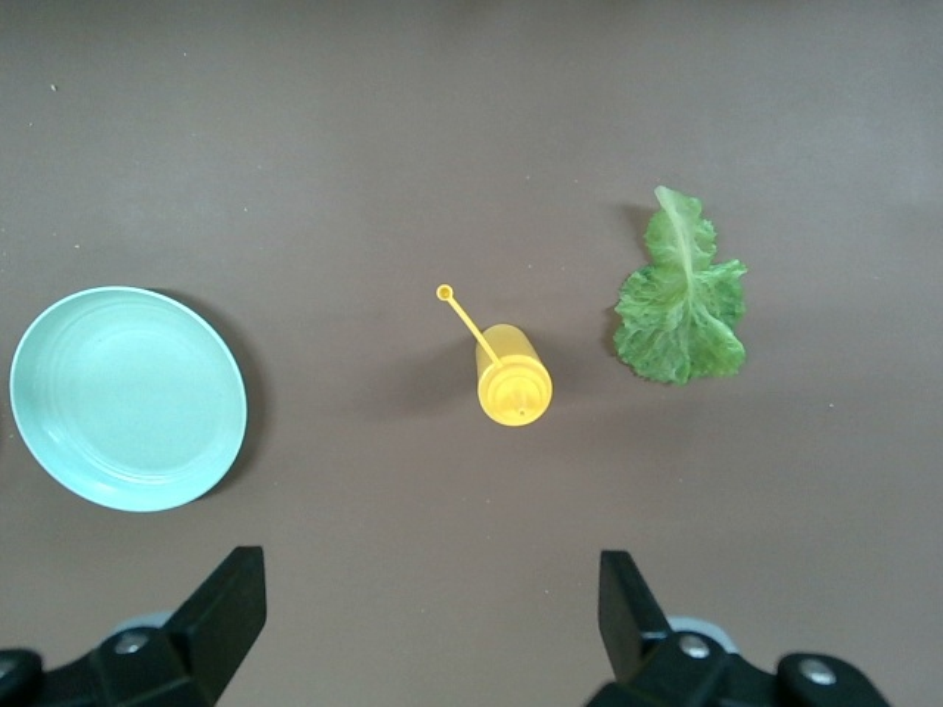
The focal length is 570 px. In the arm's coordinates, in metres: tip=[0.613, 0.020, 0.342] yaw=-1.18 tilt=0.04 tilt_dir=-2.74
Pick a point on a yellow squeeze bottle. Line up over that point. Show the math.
Yellow squeeze bottle: at (516, 386)
Going straight down, the gripper lands at: (458, 361)
Offset right in the image ≈ 0.038 m
Offset up in the image ≈ 0.009 m, after correcting for the viewing angle (in raw pixels, the point is below the landing spot)
Image right, in the arm's axes = (cos(yaw), sin(yaw)) = (cos(-1.18), sin(-1.18)) = (0.381, -0.925)
Image up, in the arm's axes = (-sin(yaw), cos(yaw)) = (0.925, 0.381)
Move = offset right × image right + offset up × image up = 0.038 × (0.381, -0.925) + 0.009 × (0.925, 0.381) = (0.023, -0.032) m
Target = tip + move = (0.613, 0.020) + (0.023, -0.032) = (0.636, -0.012) m
Length of the move = √(0.023² + (-0.032)²) = 0.039 m
Already lined up (within 0.02 m)? 0.039 ≥ 0.02, so no
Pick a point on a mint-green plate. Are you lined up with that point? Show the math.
Mint-green plate: at (128, 391)
Going straight down, the gripper lands at: (458, 361)
Offset right in the image ≈ -0.292 m
Offset up in the image ≈ -0.020 m
Image right, in the arm's axes = (cos(yaw), sin(yaw)) = (cos(-1.18), sin(-1.18)) = (0.381, -0.925)
Image up, in the arm's axes = (-sin(yaw), cos(yaw)) = (0.925, 0.381)
Move = offset right × image right + offset up × image up = -0.292 × (0.381, -0.925) + (-0.020) × (0.925, 0.381) = (-0.130, 0.262) m
Target = tip + move = (0.613, 0.020) + (-0.130, 0.262) = (0.483, 0.282) m
Length of the move = √((-0.130)² + 0.262²) = 0.292 m
Lined up (within 0.02 m)? 0.292 ≥ 0.02, so no
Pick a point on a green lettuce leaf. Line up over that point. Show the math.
Green lettuce leaf: at (679, 308)
Going straight down, the gripper lands at: (458, 361)
Offset right in the image ≈ 0.186 m
Offset up in the image ≈ 0.045 m
Image right, in the arm's axes = (cos(yaw), sin(yaw)) = (cos(-1.18), sin(-1.18)) = (0.381, -0.925)
Image up, in the arm's axes = (-sin(yaw), cos(yaw)) = (0.925, 0.381)
Move = offset right × image right + offset up × image up = 0.186 × (0.381, -0.925) + 0.045 × (0.925, 0.381) = (0.112, -0.155) m
Target = tip + move = (0.613, 0.020) + (0.112, -0.155) = (0.725, -0.135) m
Length of the move = √(0.112² + (-0.155)²) = 0.191 m
Already lined up (within 0.02 m)? 0.191 ≥ 0.02, so no
